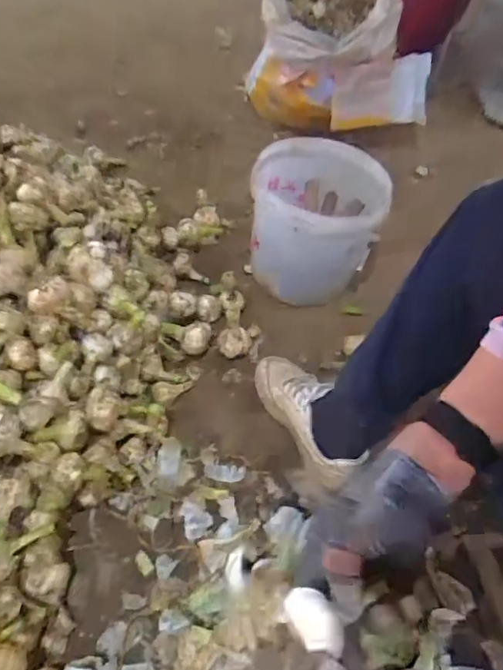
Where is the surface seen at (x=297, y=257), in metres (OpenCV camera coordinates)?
(0.080, -0.137, 0.853)

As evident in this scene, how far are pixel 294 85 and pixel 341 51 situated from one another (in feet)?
0.39

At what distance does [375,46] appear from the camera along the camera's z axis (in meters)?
1.00

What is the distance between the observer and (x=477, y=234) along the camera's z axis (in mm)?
545

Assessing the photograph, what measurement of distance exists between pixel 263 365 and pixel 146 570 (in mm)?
337

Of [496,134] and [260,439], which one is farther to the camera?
[496,134]

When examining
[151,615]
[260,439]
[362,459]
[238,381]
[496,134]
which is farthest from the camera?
[496,134]

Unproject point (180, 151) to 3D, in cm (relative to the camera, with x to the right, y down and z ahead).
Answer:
(-16.9, -43.5, 115.4)

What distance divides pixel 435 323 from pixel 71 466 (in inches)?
19.62

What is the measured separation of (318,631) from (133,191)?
2.969ft

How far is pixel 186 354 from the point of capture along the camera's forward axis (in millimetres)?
849

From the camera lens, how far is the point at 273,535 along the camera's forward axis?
0.65 m

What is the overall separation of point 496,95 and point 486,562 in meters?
1.10

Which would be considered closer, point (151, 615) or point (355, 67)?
point (151, 615)

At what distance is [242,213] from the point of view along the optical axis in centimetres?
108.6

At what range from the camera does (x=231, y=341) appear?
2.758ft

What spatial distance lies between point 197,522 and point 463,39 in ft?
4.21

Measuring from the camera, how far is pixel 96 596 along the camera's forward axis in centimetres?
62.4

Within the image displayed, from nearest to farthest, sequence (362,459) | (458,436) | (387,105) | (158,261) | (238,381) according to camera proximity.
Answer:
(458,436)
(362,459)
(238,381)
(158,261)
(387,105)

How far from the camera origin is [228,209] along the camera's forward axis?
1.06m

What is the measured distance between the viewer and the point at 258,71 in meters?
1.11

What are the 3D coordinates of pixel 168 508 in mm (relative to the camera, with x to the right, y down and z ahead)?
(-115, 242, 681)

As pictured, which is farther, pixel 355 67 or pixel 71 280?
pixel 355 67
